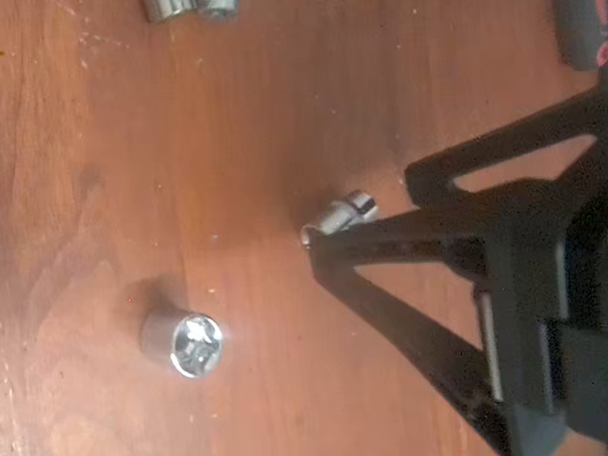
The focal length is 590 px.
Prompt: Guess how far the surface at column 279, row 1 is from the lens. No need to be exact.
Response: approx. 23 cm

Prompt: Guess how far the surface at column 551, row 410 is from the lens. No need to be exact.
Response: approx. 16 cm

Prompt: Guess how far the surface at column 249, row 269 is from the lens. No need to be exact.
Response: approx. 23 cm

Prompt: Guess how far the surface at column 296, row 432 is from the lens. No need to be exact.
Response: approx. 25 cm

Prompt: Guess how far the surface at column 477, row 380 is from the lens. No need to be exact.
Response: approx. 19 cm

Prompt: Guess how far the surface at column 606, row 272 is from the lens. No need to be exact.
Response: approx. 15 cm

